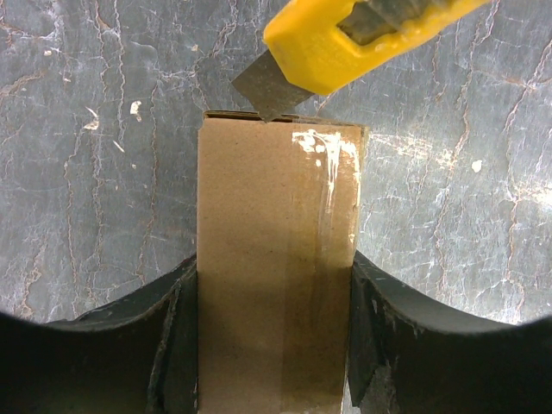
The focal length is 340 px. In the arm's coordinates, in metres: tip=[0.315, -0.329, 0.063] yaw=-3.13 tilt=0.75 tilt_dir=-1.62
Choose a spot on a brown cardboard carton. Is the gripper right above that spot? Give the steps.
Brown cardboard carton: pixel (279, 183)
Going straight down, the gripper lands at: (275, 252)
Gap right in the picture ≈ -0.001 m
Gap up in the picture ≈ 0.032 m
Picture right, in the arm's axes = (cos(yaw), sin(yaw)) = (cos(-3.13), sin(-3.13)) = (-1.000, -0.012)
Picture up, in the arm's axes = (-sin(yaw), cos(yaw)) = (0.012, -1.000)
Move = gap right × picture right + gap up × picture up = -0.001 × (-1.000, -0.012) + 0.032 × (0.012, -1.000) = (0.001, -0.032) m
Goal = tip + move = (0.315, -0.329) + (0.001, -0.032) = (0.316, -0.361) m
Length of the move = √(0.001² + (-0.032)²) = 0.032 m
Lined up (within 0.02 m)? 0.032 ≥ 0.02, so no
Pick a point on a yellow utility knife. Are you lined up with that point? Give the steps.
Yellow utility knife: pixel (324, 43)
Going straight down, the gripper lands at: (275, 252)
Gap right in the picture ≈ 0.007 m
Gap up in the picture ≈ 0.060 m
Picture right, in the arm's axes = (cos(yaw), sin(yaw)) = (cos(-3.13), sin(-3.13)) = (-1.000, -0.012)
Picture up, in the arm's axes = (-sin(yaw), cos(yaw)) = (0.012, -1.000)
Move = gap right × picture right + gap up × picture up = 0.007 × (-1.000, -0.012) + 0.060 × (0.012, -1.000) = (-0.006, -0.060) m
Goal = tip + move = (0.315, -0.329) + (-0.006, -0.060) = (0.309, -0.389) m
Length of the move = √((-0.006)² + (-0.060)²) = 0.060 m
Lined up (within 0.02 m)? 0.060 ≥ 0.02, so no
